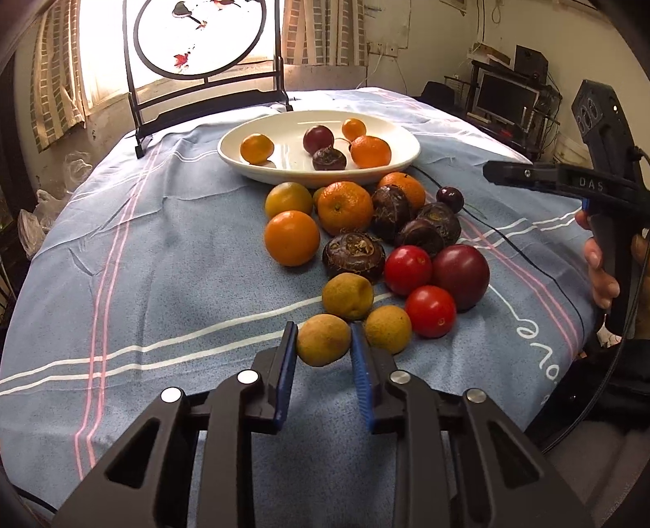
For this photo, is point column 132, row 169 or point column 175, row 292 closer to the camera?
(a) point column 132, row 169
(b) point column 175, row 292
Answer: (b)
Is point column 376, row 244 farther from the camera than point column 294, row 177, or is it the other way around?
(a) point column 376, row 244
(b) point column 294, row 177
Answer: (b)
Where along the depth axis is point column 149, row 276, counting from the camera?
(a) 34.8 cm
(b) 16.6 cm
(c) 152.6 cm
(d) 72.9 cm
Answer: (b)
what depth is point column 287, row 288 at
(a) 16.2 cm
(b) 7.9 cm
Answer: (a)
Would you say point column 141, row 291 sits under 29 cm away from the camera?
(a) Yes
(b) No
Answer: (a)
